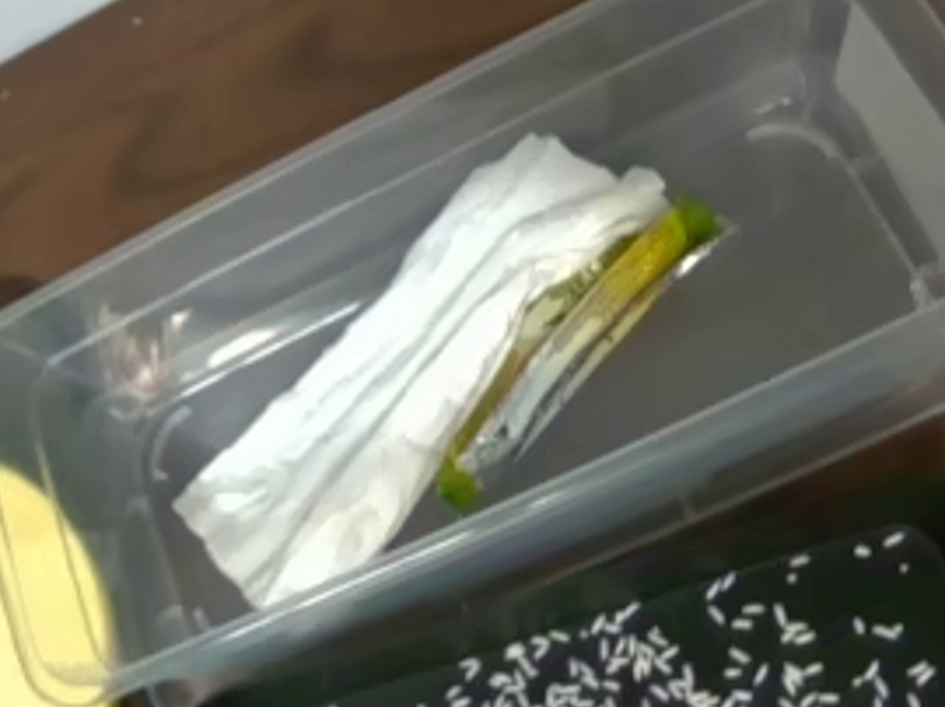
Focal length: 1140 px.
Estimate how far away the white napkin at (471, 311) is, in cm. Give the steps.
True size ≈ 19.5 cm
Endpoints: (233, 575), (602, 168)
Size in pixels = √((602 - 233)² + (575 - 168)²) = 549 px
Depth = focal length · true size / size in pixels = 1140 · 19.5 / 549 = 40.5 cm
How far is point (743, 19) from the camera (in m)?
0.360
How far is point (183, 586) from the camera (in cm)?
43.0
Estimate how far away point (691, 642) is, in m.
0.375
